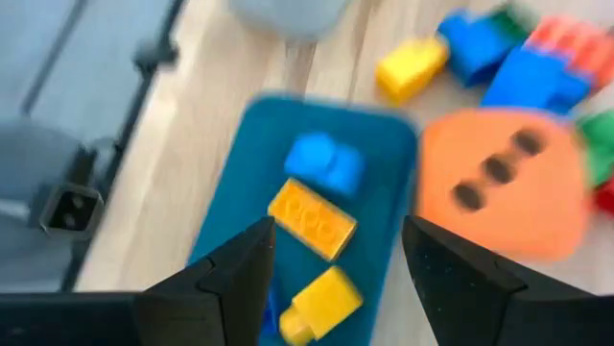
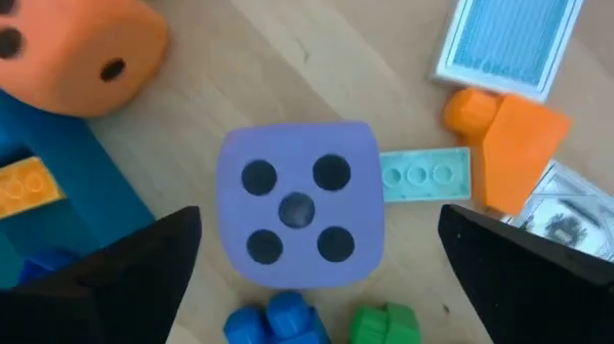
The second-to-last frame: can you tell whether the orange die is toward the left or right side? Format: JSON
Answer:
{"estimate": "right"}
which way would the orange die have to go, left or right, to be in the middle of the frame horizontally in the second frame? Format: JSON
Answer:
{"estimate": "right"}
